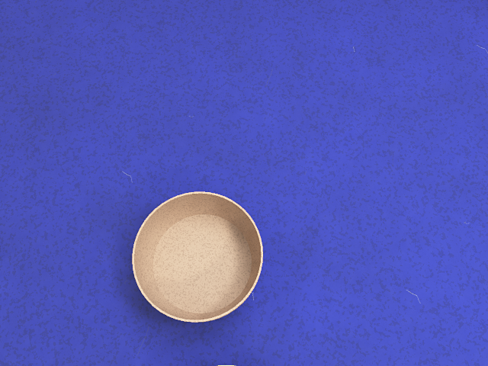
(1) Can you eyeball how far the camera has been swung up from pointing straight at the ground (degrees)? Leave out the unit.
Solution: 20
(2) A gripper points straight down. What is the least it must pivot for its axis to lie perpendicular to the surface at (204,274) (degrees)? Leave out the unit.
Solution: 0
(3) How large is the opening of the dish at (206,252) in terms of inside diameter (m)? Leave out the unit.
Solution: 0.097
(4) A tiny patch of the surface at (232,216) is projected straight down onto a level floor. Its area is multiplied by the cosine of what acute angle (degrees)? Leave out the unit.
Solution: 73
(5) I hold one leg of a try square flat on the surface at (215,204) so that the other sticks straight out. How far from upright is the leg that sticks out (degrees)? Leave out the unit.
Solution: 81
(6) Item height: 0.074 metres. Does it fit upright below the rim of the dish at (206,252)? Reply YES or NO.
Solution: NO
